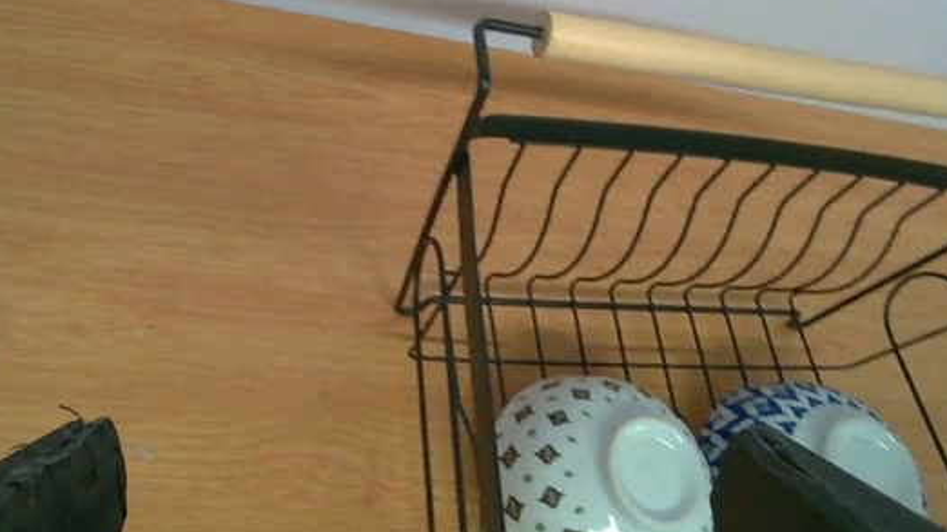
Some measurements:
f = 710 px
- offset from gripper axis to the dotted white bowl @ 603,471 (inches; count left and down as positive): (-3.1, 6.5)
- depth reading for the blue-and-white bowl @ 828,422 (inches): 14.0
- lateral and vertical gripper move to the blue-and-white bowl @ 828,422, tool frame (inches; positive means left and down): (-8.1, 7.0)
